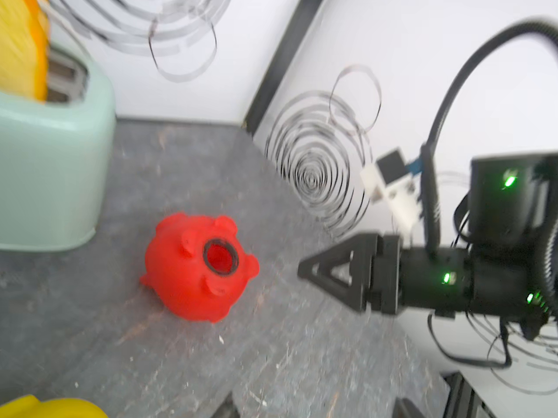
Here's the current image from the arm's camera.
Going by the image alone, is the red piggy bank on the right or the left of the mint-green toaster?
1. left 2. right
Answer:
2
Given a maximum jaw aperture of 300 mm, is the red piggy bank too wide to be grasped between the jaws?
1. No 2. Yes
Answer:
1
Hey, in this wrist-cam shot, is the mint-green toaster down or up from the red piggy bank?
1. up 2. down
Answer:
1
